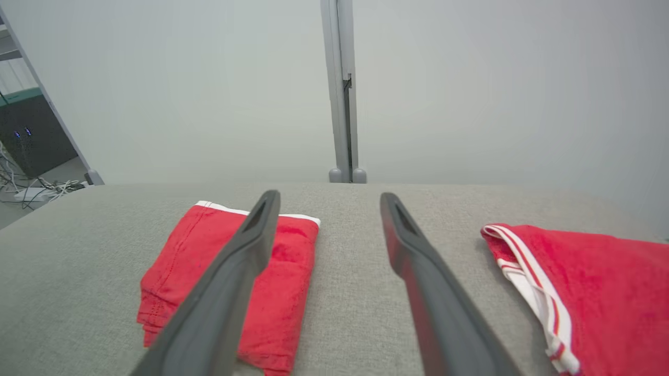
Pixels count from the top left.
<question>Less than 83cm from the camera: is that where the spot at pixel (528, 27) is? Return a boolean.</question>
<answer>True</answer>
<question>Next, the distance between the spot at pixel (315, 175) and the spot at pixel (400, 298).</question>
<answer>Approx. 574mm</answer>
